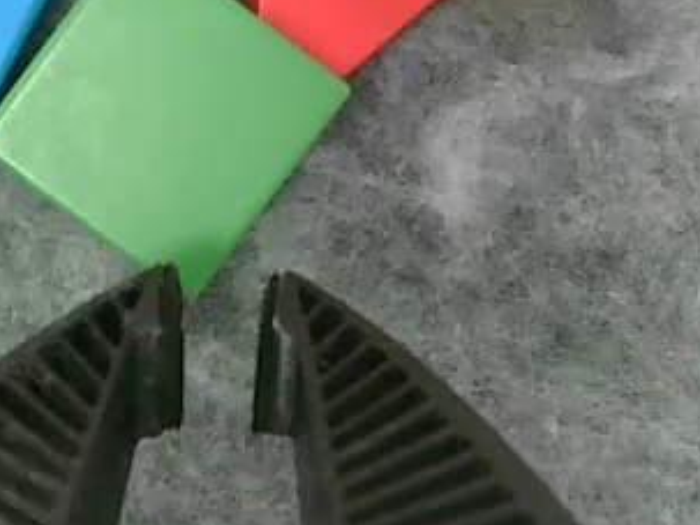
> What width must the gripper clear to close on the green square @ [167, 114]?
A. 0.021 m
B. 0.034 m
B. 0.034 m
